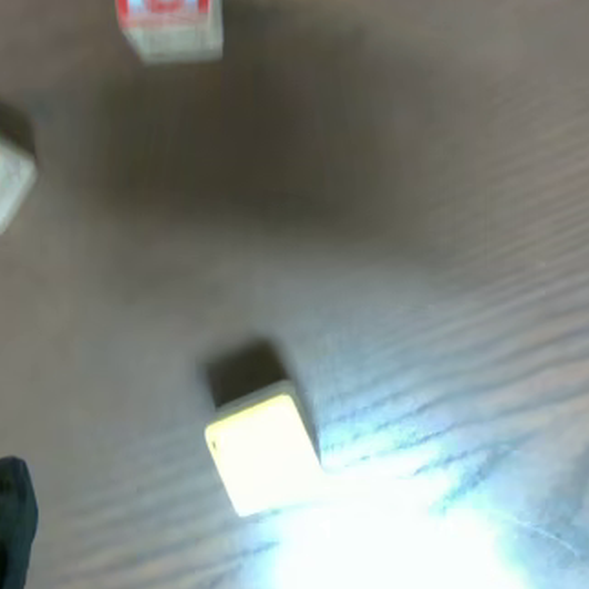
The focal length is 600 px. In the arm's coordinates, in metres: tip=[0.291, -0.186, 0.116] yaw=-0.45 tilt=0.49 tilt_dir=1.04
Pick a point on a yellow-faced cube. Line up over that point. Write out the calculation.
Yellow-faced cube: at (261, 447)
Spot straight below the gripper: (298, 385)
Gap right in the picture ~ -0.012 m
Gap up in the picture ~ -0.016 m
Picture right, in the arm's axes = (cos(yaw), sin(yaw)) = (cos(-0.45), sin(-0.45)) = (0.900, -0.435)
Picture up, in the arm's axes = (-sin(yaw), cos(yaw)) = (0.435, 0.900)
Move = gap right * picture right + gap up * picture up = -0.012 * (0.900, -0.435) + (-0.016) * (0.435, 0.900) = (-0.018, -0.009) m
Goal = tip + move = (0.291, -0.186) + (-0.018, -0.009) = (0.273, -0.195) m
Distance to move = sqrt((-0.018)**2 + (-0.009)**2) = 0.02012 m
Lined up before the move (within 0.02 m)? 0.02012 >= 0.02, so no
